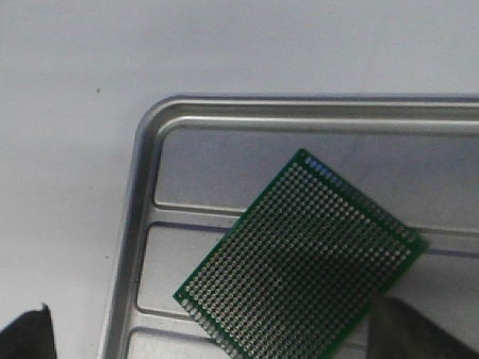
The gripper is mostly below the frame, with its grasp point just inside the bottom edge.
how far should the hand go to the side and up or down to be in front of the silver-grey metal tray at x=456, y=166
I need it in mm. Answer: Just 91 mm right and 14 mm up.
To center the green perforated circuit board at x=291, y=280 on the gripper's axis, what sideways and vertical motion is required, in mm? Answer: It's 31 mm right and 30 mm down in the gripper's frame.
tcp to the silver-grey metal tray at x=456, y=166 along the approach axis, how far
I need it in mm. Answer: The silver-grey metal tray at x=456, y=166 is 90 mm ahead.
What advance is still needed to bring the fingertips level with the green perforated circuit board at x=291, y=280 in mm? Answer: 81 mm in the pointing direction.
